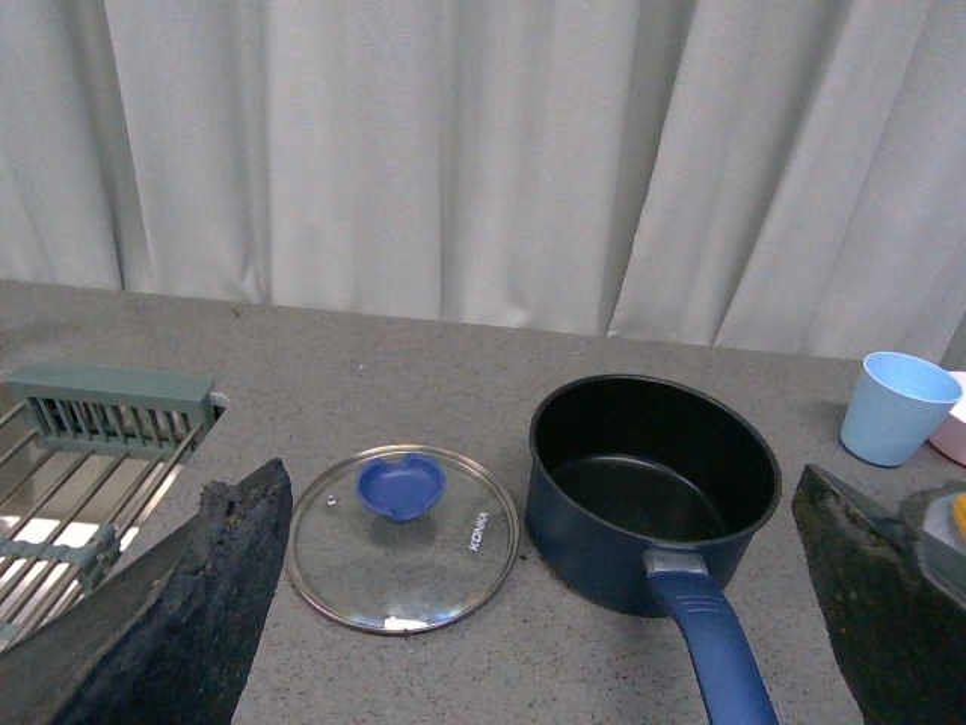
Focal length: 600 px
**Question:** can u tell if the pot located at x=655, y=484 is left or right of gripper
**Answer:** right

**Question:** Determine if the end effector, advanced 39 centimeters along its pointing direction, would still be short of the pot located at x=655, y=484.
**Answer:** no

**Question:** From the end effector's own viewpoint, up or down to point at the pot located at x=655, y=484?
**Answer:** down

